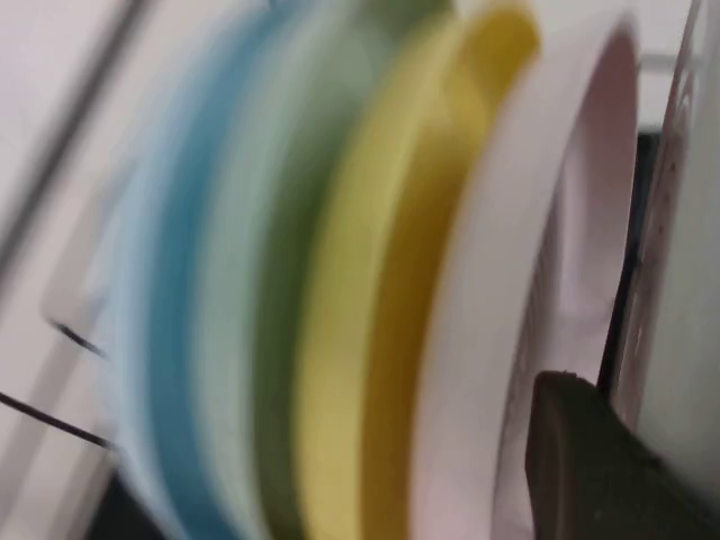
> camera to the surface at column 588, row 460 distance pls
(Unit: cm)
8.7
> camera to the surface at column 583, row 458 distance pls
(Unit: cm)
8.7
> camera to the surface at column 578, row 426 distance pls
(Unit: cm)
9.5
